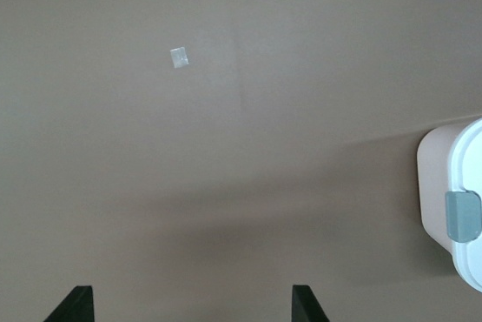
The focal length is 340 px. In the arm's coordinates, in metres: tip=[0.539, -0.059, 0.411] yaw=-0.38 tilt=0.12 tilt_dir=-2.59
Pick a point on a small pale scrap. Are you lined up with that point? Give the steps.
Small pale scrap: at (180, 57)
Spot straight below the gripper: (226, 157)
Offset right in the picture ≈ -0.071 m
Offset up in the picture ≈ 0.163 m
Picture right, in the arm's axes = (cos(yaw), sin(yaw)) = (cos(-0.38), sin(-0.38)) = (0.929, -0.371)
Picture up, in the arm's axes = (-sin(yaw), cos(yaw)) = (0.371, 0.929)
Move = offset right × picture right + offset up × picture up = -0.071 × (0.929, -0.371) + 0.163 × (0.371, 0.929) = (-0.005, 0.178) m
New position = tip + move = (0.539, -0.059) + (-0.005, 0.178) = (0.534, 0.119) m
Length of the move = √((-0.005)² + 0.178²) = 0.178 m
Lined up (within 0.02 m)? 0.178 ≥ 0.02, so no
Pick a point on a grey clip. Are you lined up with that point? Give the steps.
Grey clip: at (464, 205)
Spot straight below the gripper: (226, 157)
Offset right in the picture ≈ 0.294 m
Offset up in the picture ≈ -0.036 m
Picture right, in the arm's axes = (cos(yaw), sin(yaw)) = (cos(-0.38), sin(-0.38)) = (0.929, -0.371)
Picture up, in the arm's axes = (-sin(yaw), cos(yaw)) = (0.371, 0.929)
Move = offset right × picture right + offset up × picture up = 0.294 × (0.929, -0.371) + (-0.036) × (0.371, 0.929) = (0.260, -0.143) m
New position = tip + move = (0.539, -0.059) + (0.260, -0.143) = (0.799, -0.202) m
Length of the move = √(0.260² + (-0.143)²) = 0.297 m
Lined up (within 0.02 m)? 0.297 ≥ 0.02, so no
